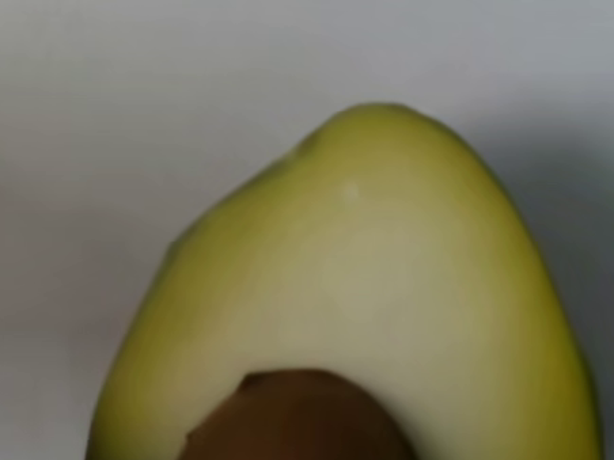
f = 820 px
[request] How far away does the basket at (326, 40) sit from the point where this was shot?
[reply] I can't find the basket in this picture.
[request] How far is point (588, 128) from point (398, 384)?
[reply] Around 0.049m.
[request] Camera distance of point (245, 358)?
[reply] 0.110m.
[request] At which pixel can you see the avocado, and how far away, in metres?
[reply] (382, 301), 0.105m
